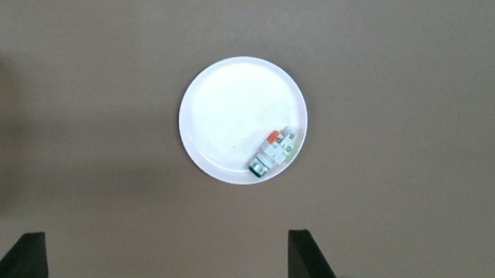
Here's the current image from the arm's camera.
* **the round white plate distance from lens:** 60.1 centimeters.
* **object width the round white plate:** 18.4 centimeters.
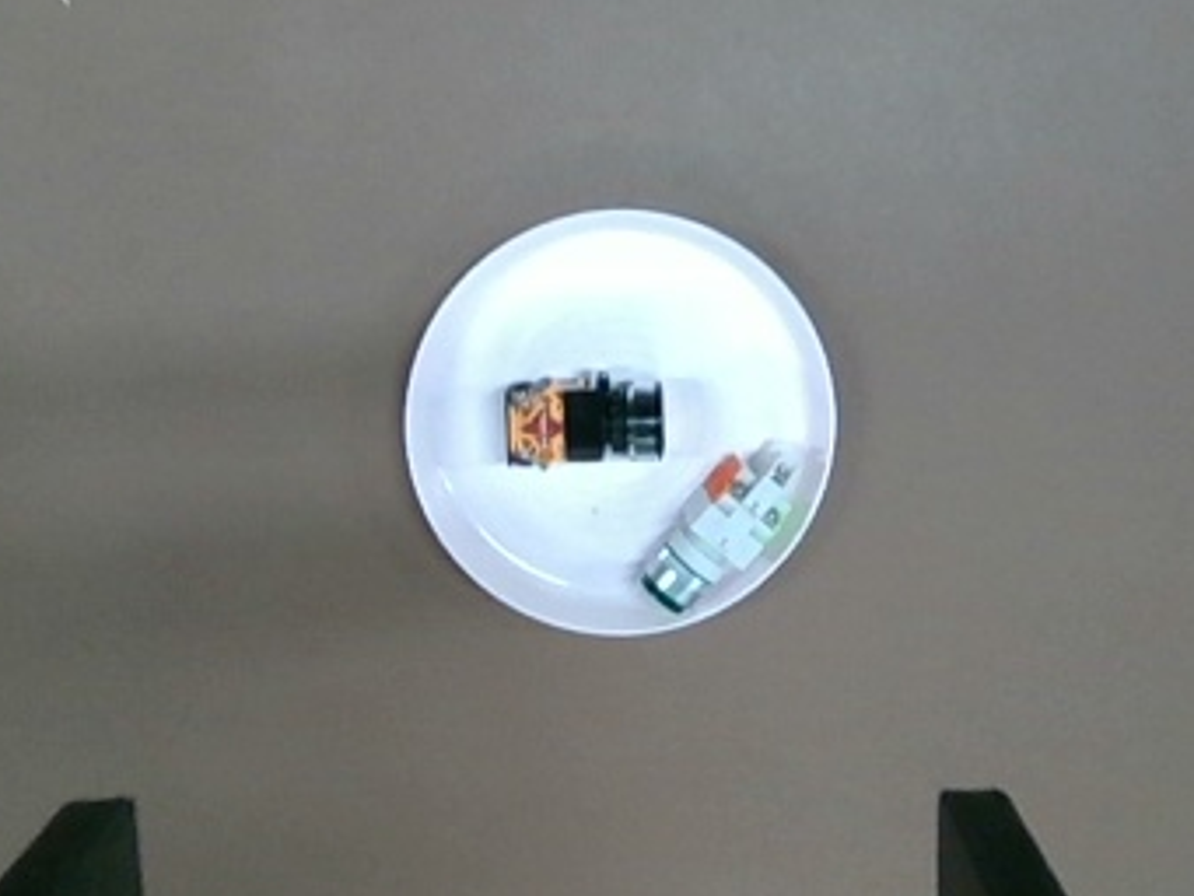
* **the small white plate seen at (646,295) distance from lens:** 58.8 centimeters.
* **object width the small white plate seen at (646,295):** 18.4 centimeters.
